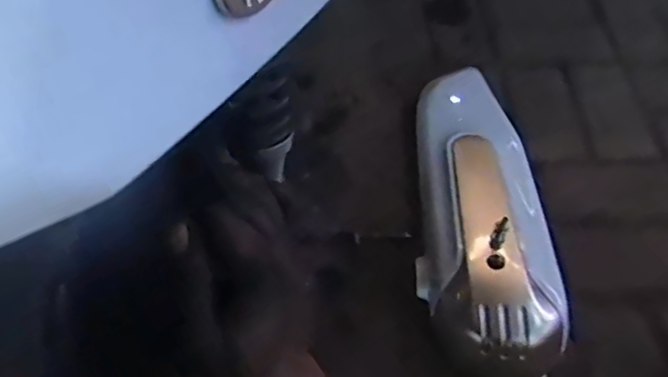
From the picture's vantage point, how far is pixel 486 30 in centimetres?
104.9

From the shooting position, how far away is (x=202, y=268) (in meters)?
0.274

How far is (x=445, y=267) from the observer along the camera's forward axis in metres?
0.703

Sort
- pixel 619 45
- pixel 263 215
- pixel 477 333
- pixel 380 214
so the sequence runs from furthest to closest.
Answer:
pixel 619 45 > pixel 380 214 > pixel 477 333 > pixel 263 215

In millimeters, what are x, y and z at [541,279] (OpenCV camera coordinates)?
(255, 112, 698)

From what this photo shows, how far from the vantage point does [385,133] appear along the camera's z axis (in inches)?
34.89

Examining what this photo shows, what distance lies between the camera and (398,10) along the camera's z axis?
42.03 inches

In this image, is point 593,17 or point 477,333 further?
point 593,17

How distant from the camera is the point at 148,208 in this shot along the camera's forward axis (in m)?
0.260

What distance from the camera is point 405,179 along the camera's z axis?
0.850 meters

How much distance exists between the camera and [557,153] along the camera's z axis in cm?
94.5

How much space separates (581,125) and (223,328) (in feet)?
2.565

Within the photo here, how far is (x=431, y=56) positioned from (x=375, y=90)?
0.202m

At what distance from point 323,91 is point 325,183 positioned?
150mm

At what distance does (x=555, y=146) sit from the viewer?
0.951m

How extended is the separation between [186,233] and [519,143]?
66.6 cm

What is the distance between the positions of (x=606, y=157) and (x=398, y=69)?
40.3cm

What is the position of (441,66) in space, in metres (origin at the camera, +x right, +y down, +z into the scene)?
(0.196, -0.223, 1.036)

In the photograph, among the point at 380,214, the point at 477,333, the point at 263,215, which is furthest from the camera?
the point at 380,214

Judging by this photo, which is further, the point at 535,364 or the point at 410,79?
the point at 410,79

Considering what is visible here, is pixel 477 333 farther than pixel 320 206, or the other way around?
pixel 320 206

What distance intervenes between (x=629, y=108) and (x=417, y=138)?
0.441 metres

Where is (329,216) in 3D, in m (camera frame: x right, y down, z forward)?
(-0.007, 0.041, 0.842)
